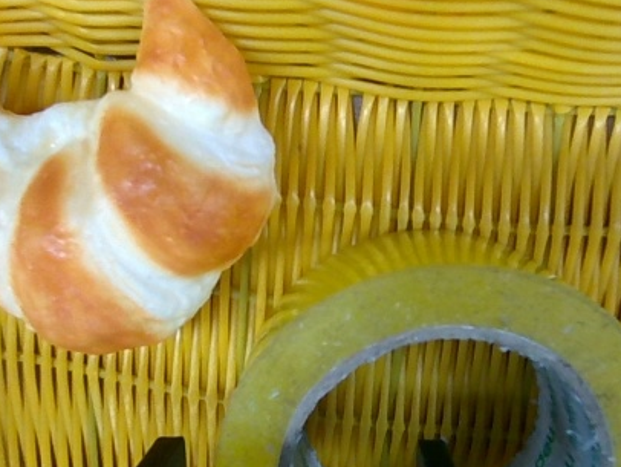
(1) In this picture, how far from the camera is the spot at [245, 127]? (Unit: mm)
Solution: The camera is 140 millimeters from the spot at [245, 127].
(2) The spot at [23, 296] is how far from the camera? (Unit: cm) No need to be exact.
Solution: About 14 centimeters.
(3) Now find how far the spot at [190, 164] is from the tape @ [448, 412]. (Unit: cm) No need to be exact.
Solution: They're about 12 centimeters apart.
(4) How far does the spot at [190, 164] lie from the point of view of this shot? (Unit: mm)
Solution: Roughly 134 millimeters from the viewpoint.
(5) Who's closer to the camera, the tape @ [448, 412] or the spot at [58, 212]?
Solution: The closer one is the spot at [58, 212].
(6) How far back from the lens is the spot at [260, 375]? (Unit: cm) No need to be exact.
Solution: About 13 centimeters from the camera.
